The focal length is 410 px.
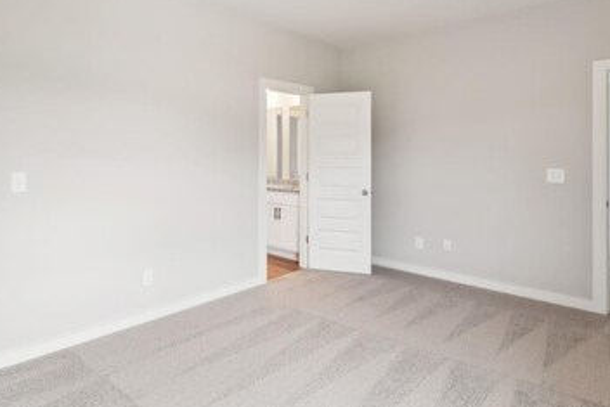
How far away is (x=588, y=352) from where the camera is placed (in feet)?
9.92

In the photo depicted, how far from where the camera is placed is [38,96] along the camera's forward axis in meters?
2.43

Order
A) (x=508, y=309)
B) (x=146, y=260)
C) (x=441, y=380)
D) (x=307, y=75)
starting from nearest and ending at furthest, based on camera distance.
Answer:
1. (x=441, y=380)
2. (x=146, y=260)
3. (x=508, y=309)
4. (x=307, y=75)

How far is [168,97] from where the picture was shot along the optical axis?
3204 millimetres

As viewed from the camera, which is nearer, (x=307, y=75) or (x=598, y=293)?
(x=598, y=293)

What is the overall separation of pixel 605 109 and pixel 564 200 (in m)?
0.81

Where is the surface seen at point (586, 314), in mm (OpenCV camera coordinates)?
(2251, 867, 3721)

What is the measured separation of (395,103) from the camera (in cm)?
470

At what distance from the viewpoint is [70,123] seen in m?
2.61

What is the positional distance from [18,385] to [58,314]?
50cm

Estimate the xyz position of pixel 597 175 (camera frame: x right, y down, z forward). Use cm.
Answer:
(236, -26, 365)

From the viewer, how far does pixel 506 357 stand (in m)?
2.88

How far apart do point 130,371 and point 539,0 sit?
4300 millimetres

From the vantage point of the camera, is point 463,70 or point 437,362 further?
point 463,70

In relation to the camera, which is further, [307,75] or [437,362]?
[307,75]

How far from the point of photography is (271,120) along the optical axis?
5800 millimetres

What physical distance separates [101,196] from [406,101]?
3.31 metres

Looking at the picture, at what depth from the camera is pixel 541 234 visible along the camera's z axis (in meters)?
4.01

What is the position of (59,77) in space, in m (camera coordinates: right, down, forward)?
(-1.64, -0.84, 2.52)

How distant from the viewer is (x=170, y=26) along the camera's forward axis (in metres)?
3.16

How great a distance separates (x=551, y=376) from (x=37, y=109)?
3516mm

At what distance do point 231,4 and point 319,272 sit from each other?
114 inches

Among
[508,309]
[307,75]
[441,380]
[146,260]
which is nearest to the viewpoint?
[441,380]
